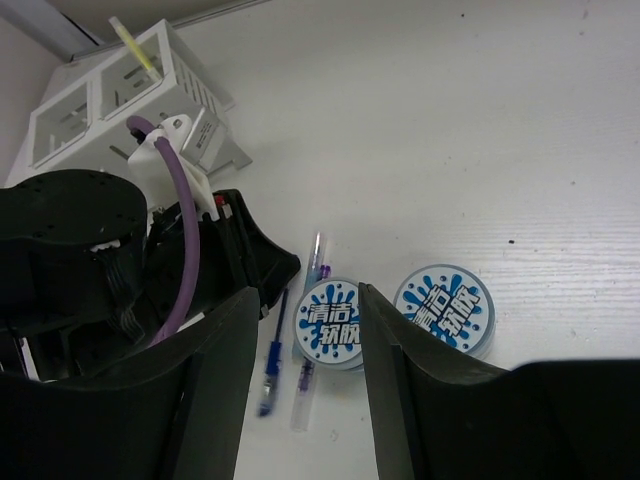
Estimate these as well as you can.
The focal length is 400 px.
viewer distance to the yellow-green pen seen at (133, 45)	39.0 cm.
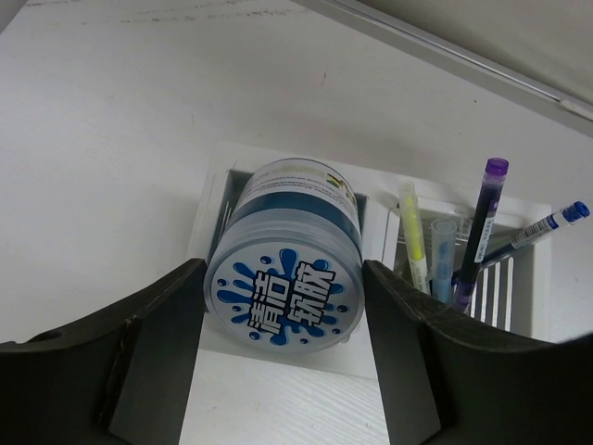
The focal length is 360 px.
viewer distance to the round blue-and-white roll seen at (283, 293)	13.3 cm.
